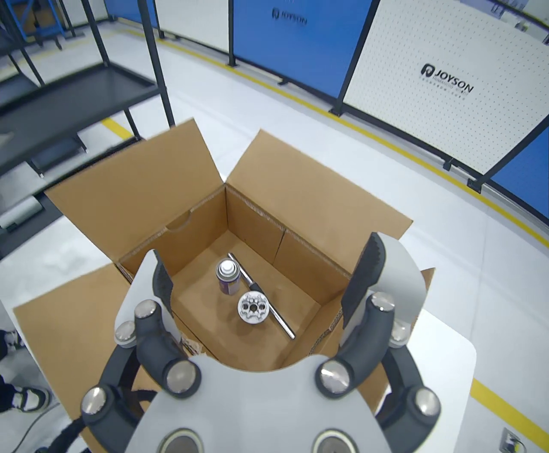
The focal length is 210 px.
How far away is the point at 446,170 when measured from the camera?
183.5 centimetres

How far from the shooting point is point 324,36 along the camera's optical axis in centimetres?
169.9

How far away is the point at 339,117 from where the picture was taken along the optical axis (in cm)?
211.5

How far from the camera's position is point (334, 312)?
1.126ft

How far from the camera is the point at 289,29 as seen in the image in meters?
1.817

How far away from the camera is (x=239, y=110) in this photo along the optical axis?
6.442 ft

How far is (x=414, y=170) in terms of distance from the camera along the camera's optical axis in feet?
5.834

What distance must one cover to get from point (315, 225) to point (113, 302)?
0.307 metres

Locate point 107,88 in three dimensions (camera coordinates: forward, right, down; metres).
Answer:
(0.657, -0.534, -0.483)

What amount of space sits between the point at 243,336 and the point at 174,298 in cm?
16.0

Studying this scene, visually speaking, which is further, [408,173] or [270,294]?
[408,173]

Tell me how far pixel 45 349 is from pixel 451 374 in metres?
0.679

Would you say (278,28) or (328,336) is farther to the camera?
(278,28)

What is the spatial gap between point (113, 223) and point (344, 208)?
1.155 feet

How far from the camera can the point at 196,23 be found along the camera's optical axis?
2.387 m

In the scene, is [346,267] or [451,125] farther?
[451,125]

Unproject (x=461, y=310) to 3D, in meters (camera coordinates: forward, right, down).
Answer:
(1.125, 1.168, 0.479)
